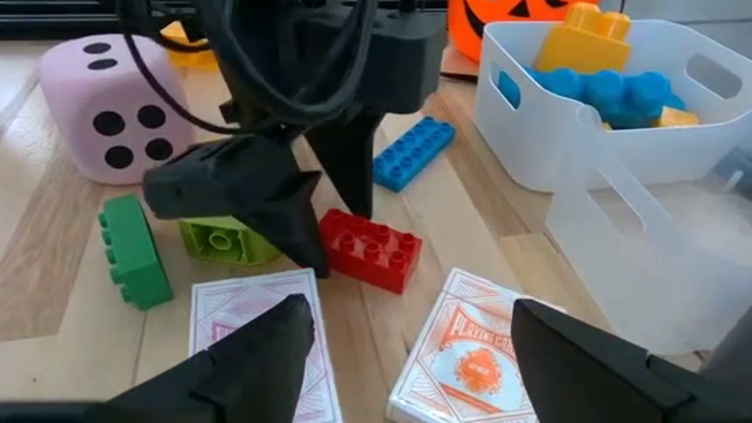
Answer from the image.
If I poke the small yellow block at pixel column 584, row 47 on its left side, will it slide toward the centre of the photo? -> no
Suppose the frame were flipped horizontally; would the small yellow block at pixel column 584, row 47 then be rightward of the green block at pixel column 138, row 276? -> no
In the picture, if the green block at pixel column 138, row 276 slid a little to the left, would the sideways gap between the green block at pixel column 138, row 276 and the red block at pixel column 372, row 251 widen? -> yes
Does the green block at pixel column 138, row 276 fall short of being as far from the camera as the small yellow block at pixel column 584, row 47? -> yes
